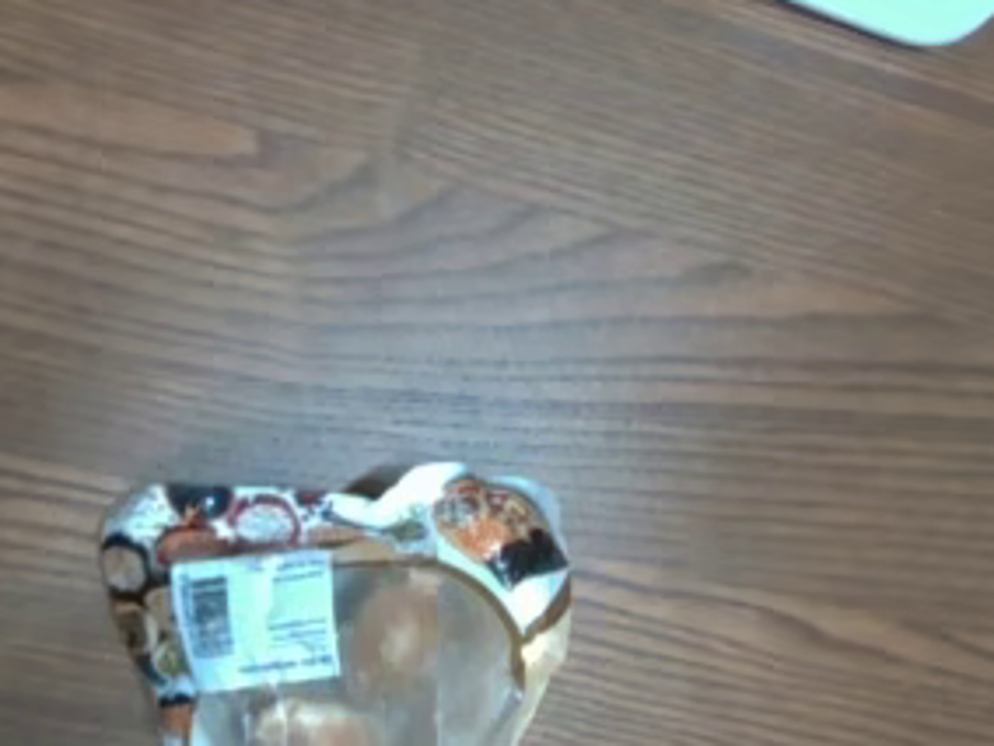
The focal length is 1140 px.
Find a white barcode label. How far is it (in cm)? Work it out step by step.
Location: (253, 604)
Edges: (179, 630), (332, 613)
Span in pixels = √((332 − 179)² + (630 − 613)²) = 154 px
Physical span ≈ 4.7 cm
Depth = focal length × physical span ÷ span in pixels = 1140 × 4.7 ÷ 154 = 34.8 cm
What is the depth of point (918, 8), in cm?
42.1
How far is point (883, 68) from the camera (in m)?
0.45
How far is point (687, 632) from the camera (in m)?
0.41
